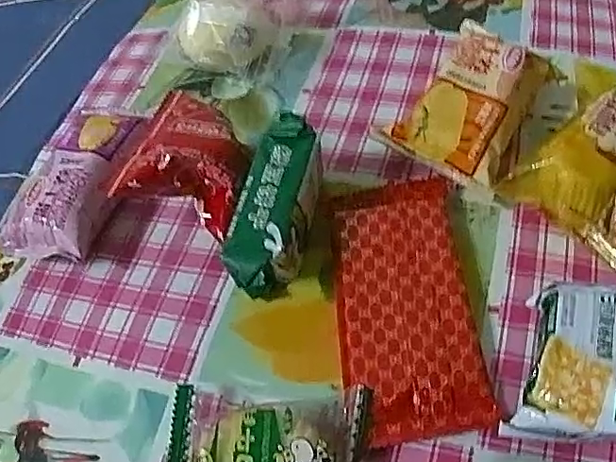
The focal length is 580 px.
Q: Ranking the objects by how close they appear to the image's bottom edge, closest first, does the red checked packet at <407, 330> rank above the green packet at <276, 207>?
A: yes
Q: If you index the photo as a matrix with rows counted from the top, does the red checked packet at <407, 330> sit in a later row than the green packet at <276, 207>?
A: yes
Q: Suppose the green packet at <276, 207> stays put and the red checked packet at <407, 330> is blown away from it. Would the red checked packet at <407, 330> drift to the right in the photo?
A: yes
Q: Seen from the camera, which direction should I sweep my arm to get from the green packet at <276, 207> over to the red checked packet at <407, 330>: right or left?
A: right
